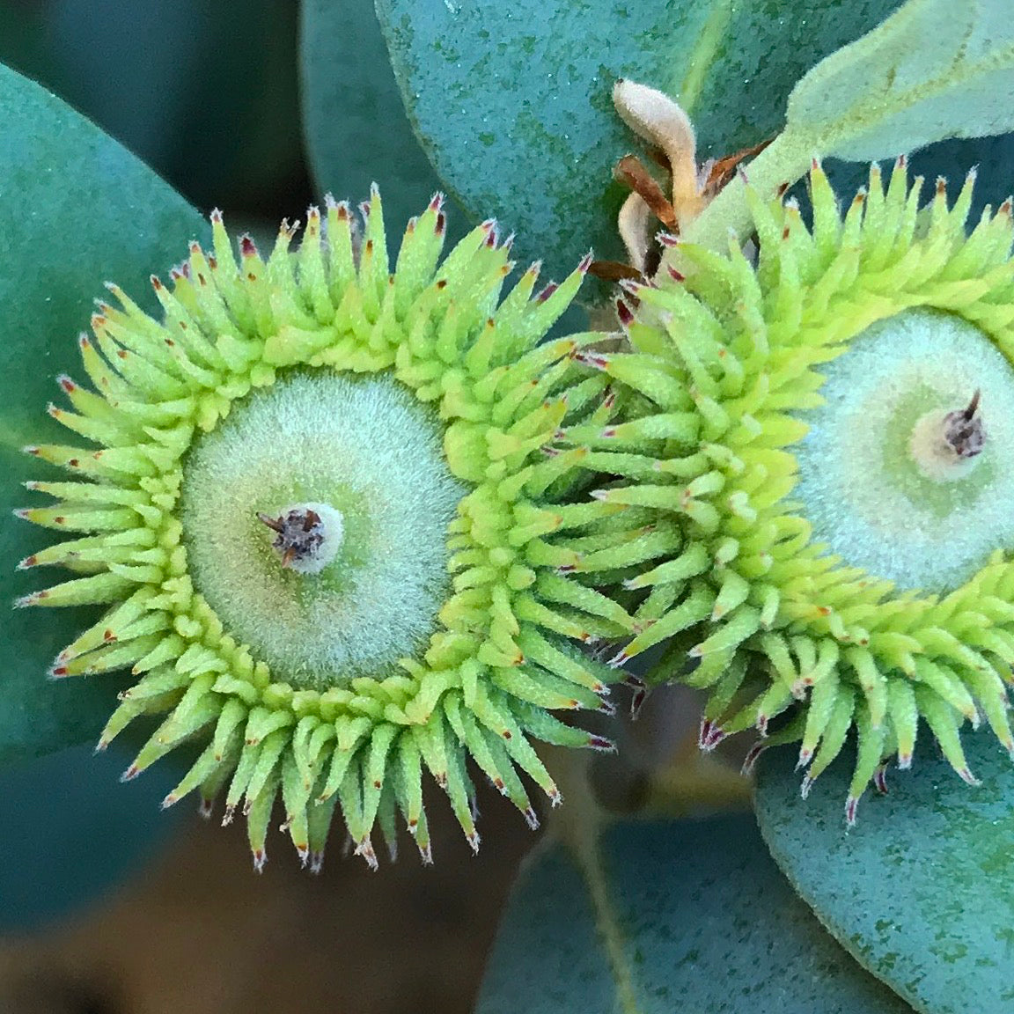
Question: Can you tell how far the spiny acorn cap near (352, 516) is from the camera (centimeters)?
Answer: around 9.7 centimeters

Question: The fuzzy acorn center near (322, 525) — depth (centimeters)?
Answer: around 9.5 centimeters

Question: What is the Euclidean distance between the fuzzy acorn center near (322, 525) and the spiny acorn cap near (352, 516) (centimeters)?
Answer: around 0.3 centimeters

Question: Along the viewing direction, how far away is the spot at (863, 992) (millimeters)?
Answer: around 106 millimeters

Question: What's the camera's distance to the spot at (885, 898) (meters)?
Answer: around 0.101 meters

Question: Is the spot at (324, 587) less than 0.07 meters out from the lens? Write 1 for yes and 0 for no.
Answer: 0

